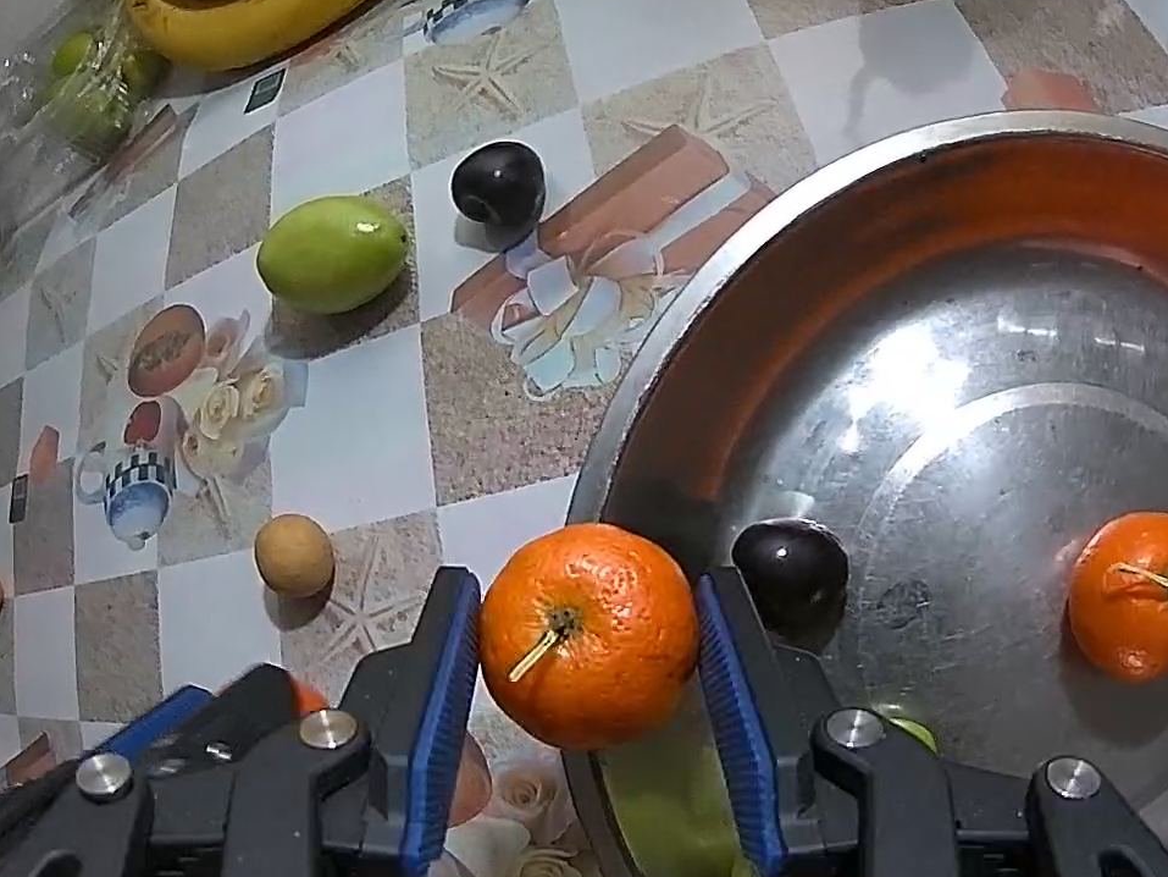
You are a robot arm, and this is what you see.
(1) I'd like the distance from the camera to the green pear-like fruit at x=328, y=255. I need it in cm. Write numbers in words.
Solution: Twenty-two centimetres
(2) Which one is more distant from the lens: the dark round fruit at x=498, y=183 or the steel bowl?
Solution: The dark round fruit
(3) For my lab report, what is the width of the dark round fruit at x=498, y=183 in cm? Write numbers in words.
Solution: Three centimetres
